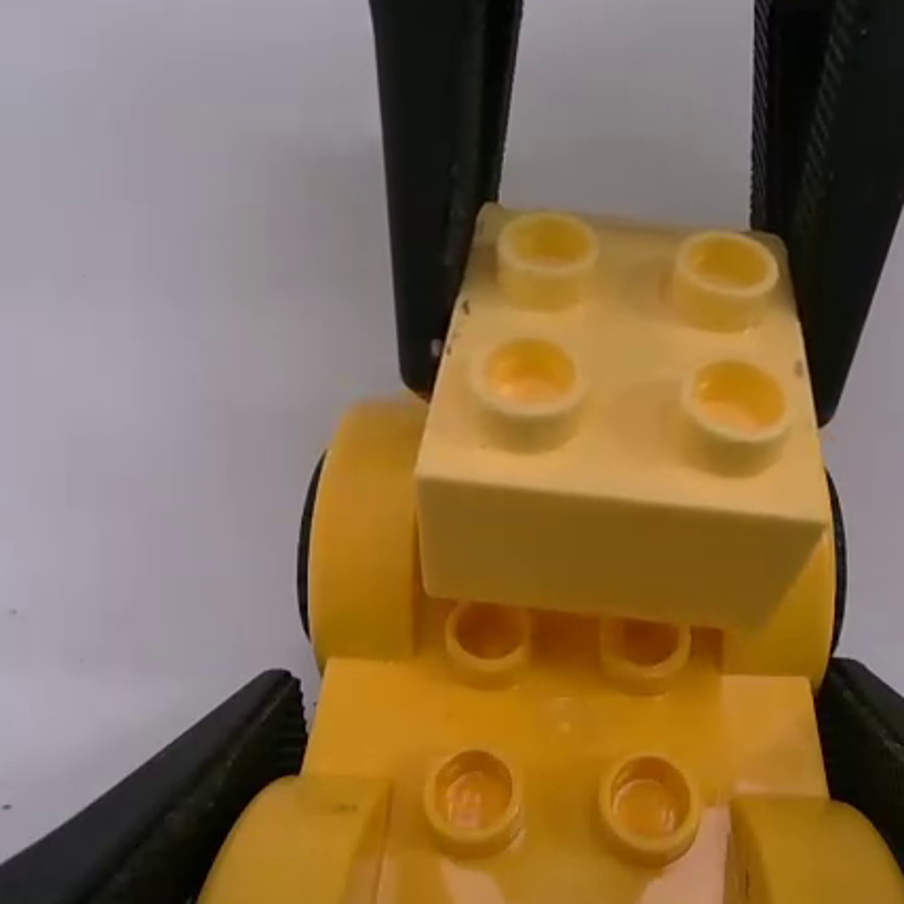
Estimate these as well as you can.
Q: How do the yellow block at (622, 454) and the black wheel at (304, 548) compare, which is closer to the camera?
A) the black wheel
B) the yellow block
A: B
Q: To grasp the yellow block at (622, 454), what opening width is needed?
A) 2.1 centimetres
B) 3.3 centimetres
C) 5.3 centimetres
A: B
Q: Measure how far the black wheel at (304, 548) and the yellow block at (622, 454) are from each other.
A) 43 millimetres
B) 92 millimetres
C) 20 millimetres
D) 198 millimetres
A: A
